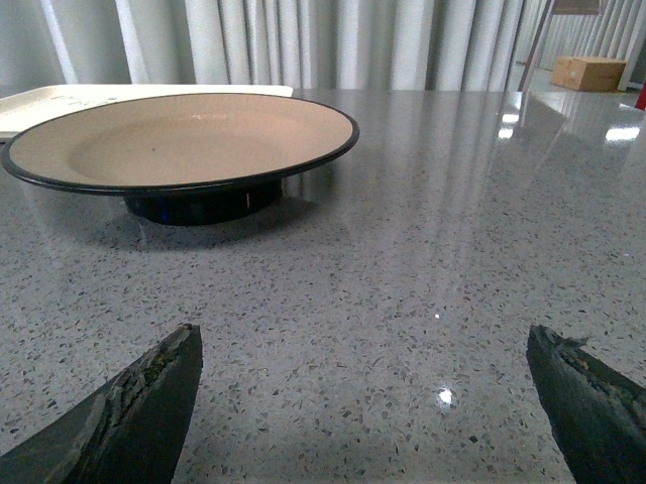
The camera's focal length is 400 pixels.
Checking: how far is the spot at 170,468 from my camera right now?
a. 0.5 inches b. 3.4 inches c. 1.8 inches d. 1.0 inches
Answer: b
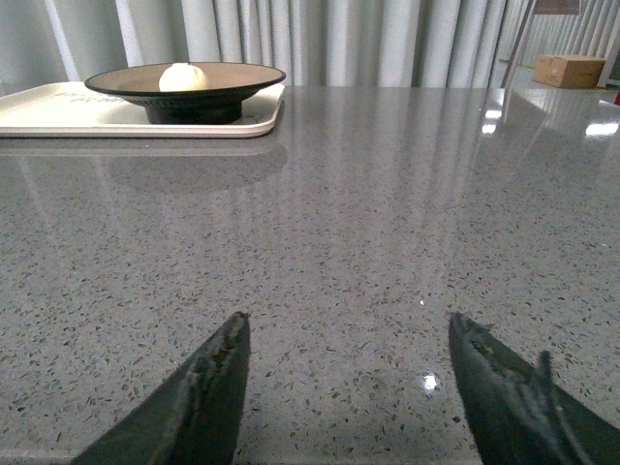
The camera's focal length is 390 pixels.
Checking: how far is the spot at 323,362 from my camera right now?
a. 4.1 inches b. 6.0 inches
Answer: b
